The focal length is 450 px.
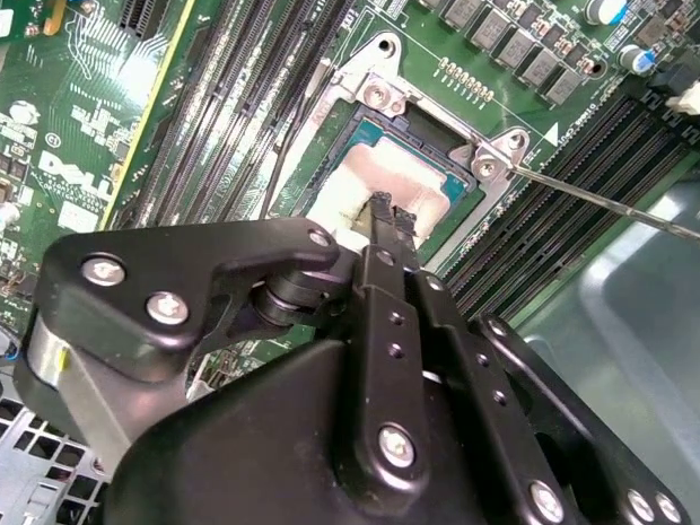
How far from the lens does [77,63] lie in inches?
5.61

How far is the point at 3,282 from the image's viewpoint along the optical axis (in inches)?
7.48

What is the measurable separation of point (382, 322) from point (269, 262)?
1.10 inches

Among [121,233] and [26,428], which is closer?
[121,233]

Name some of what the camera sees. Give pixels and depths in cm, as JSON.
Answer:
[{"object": "cpu", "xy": [365, 174], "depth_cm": 15.6}]

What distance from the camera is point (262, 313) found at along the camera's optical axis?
0.356 feet

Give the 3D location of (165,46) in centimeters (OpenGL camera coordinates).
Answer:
(-5.9, 6.8, -14.0)

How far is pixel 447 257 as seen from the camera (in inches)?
7.22

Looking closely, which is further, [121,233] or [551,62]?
[551,62]

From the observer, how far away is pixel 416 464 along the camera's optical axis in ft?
0.200

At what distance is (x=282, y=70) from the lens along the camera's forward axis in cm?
14.3

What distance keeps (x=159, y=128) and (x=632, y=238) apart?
0.179m

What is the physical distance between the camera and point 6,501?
20.9 centimetres

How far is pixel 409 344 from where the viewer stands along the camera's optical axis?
0.087 meters

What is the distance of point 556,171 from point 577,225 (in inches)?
1.05

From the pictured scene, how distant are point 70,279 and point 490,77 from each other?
0.135 meters

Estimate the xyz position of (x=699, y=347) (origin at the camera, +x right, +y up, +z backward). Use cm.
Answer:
(10.9, -2.6, -13.9)

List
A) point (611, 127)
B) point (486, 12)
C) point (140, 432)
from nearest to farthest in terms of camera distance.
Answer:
point (140, 432)
point (486, 12)
point (611, 127)
